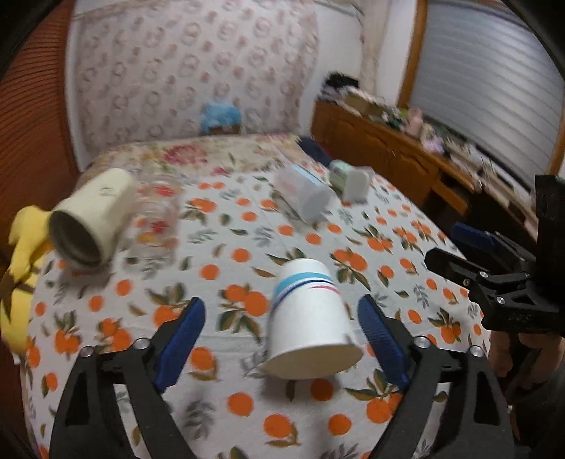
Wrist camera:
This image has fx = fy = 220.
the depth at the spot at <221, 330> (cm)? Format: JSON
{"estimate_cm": 17.8}
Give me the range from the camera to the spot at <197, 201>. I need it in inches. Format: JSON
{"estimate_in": 12.1}
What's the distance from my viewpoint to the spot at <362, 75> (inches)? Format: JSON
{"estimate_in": 62.6}
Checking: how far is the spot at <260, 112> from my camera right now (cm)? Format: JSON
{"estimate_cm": 186.9}
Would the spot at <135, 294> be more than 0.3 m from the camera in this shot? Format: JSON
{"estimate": false}
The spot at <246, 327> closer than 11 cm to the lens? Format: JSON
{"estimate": false}
